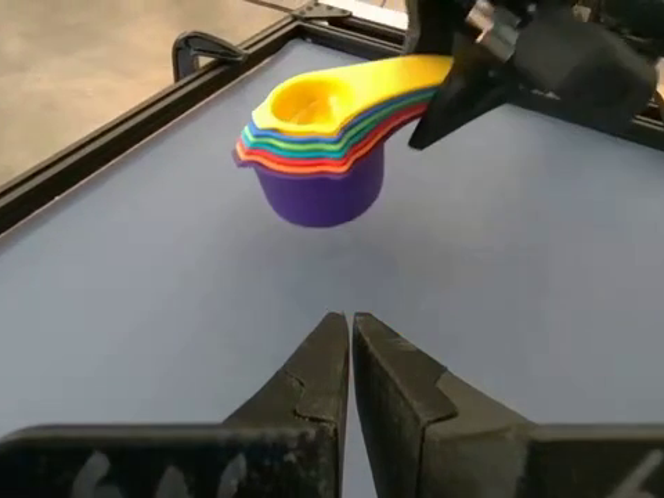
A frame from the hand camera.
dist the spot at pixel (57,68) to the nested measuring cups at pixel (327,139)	2454mm
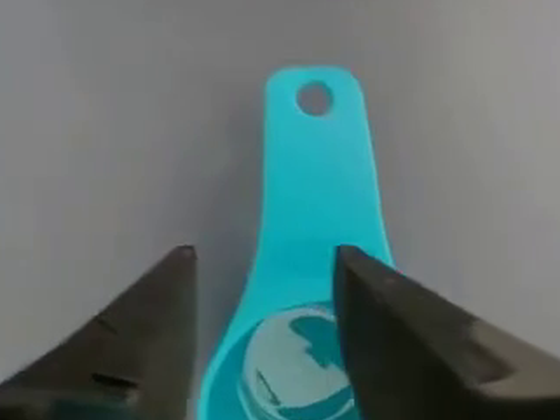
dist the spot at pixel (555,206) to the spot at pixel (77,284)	170mm
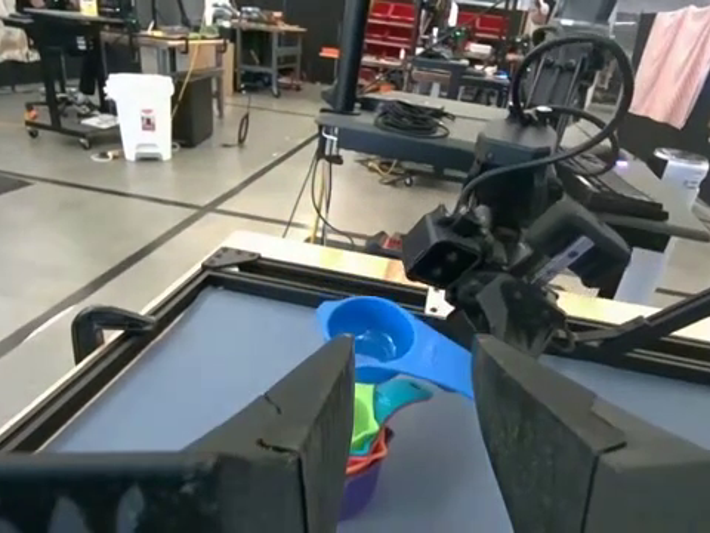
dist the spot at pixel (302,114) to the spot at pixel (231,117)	850mm
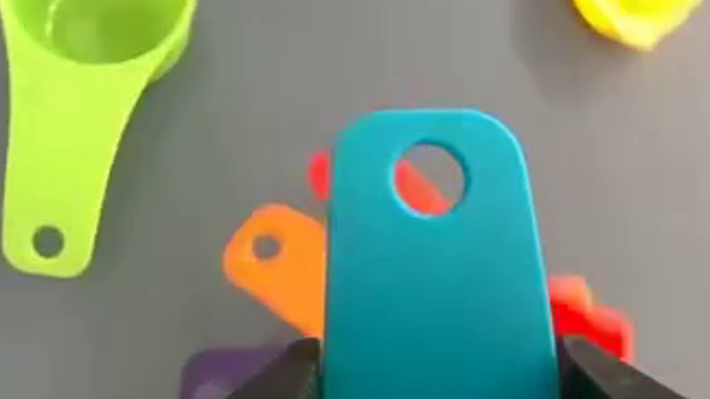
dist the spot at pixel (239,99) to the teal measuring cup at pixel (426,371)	209mm
